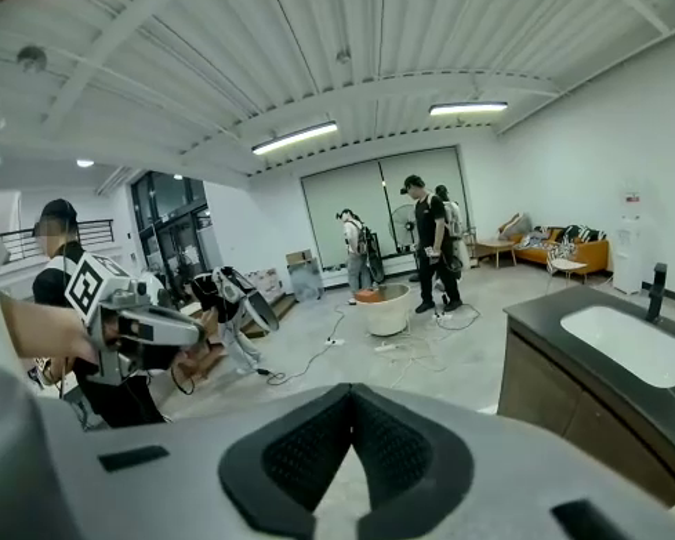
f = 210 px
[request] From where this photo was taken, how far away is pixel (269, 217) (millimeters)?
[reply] The camera is 4683 millimeters from pixel (269, 217).
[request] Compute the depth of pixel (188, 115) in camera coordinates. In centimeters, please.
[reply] 177.0 centimeters, roughly.
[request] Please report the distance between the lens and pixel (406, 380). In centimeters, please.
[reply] The camera is 143.8 centimeters from pixel (406, 380).
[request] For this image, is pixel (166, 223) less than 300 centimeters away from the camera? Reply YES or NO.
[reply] NO.
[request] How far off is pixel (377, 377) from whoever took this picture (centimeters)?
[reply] The camera is 156.1 centimeters from pixel (377, 377).
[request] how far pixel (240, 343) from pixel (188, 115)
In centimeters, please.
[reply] Somewhere around 262.4 centimeters.
